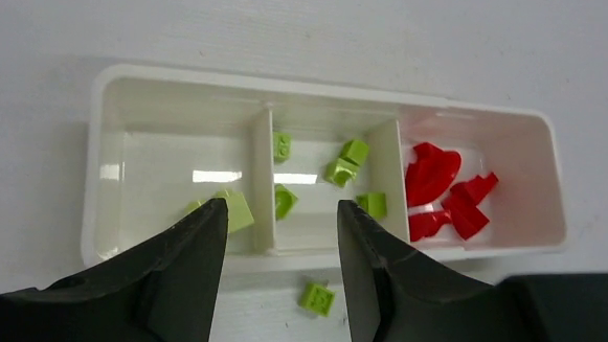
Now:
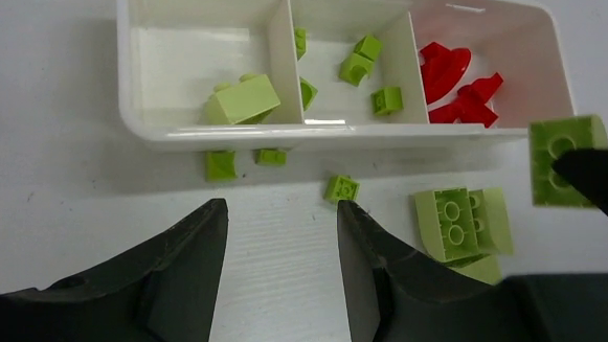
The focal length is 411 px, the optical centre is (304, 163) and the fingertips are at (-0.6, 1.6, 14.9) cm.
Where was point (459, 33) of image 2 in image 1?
[453, 133]
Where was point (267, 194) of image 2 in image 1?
[239, 299]
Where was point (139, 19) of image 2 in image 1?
[121, 128]
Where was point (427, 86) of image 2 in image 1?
[413, 192]
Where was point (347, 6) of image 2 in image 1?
[333, 116]
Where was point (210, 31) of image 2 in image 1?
[192, 136]
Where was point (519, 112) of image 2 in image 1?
[513, 216]
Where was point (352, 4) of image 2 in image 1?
[337, 114]
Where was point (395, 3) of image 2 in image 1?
[382, 113]
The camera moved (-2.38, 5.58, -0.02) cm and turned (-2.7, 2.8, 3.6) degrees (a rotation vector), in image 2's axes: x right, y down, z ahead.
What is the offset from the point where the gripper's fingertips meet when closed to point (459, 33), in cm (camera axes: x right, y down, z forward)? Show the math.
In image 1: (453, 133)
Lens distortion: small
Without the rotation = (453, 133) rotated by (2.7, -2.8, -3.6) degrees = (429, 106)
Disparity in y = 106 − 33 = 73 px
Pixels from centre = 106 − 163 = -57 px
Depth = (focal length × move down − pixels from centre × move ahead) / disparity = (411 × 5.58 − (-57) × (-0.02)) / 73 = (2293.38 − 1.14) / 73 = 2292.24 / 73 = 31.4 cm
Right of the camera ≈ 12.0 cm
Down from the camera ≈ -10.0 cm
From the fingertips = (right, down, depth) − fingertips = (12.0, -10.0, 31.4) − (-0.6, 1.6, 14.9) = (12.6, -11.6, 16.5) cm
Is that point where the fingertips would close? no
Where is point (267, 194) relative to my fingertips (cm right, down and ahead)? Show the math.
In image 1: (239, 299)
Lens distortion: small
Without the rotation = (239, 299) rotated by (2.7, -2.8, -3.6) degrees = (227, 283)
Disparity in y = 283 − 194 = 89 px
Pixels from centre = 283 − 163 = 120 px
Depth = (focal length × move down − pixels from centre × move ahead) / disparity = (411 × 5.58 − 120 × (-0.02)) / 89 = (2293.38 − (-2.4)) / 89 = 2295.78 / 89 = 25.8 cm
Right of the camera = (x − centre x) × depth / focal length = (267 − 304) × 25.8 / 411 = -2.3 cm
Down from the camera = (y − centre y) × depth / focal length = (194 − 163) × 25.8 / 411 = 1.9 cm
From the fingertips = (right, down, depth) − fingertips = (-2.3, 1.9, 25.8) − (-0.6, 1.6, 14.9) = (-1.7, 0.3, 10.9) cm
Is that point where the fingertips would close? no
